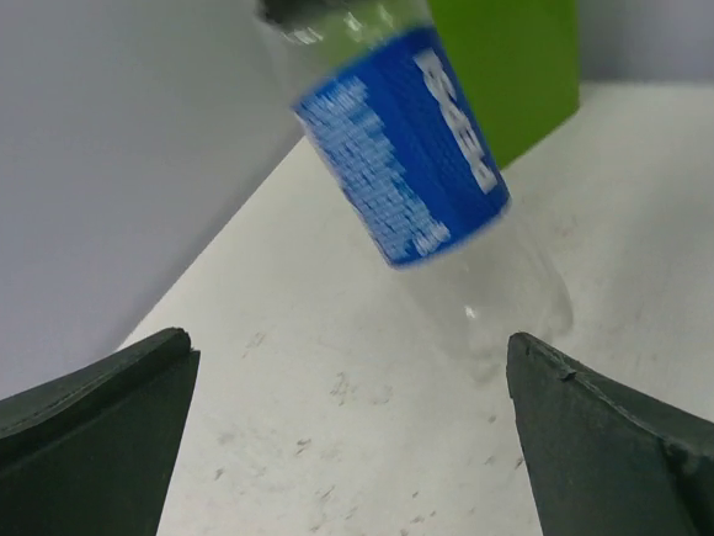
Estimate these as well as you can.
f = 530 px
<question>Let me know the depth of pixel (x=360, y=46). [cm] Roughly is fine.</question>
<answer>19</answer>
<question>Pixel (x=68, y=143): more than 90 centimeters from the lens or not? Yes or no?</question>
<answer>No.</answer>
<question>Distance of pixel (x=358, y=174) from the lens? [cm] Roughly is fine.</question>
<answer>20</answer>
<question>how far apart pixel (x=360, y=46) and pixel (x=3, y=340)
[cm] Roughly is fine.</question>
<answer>63</answer>
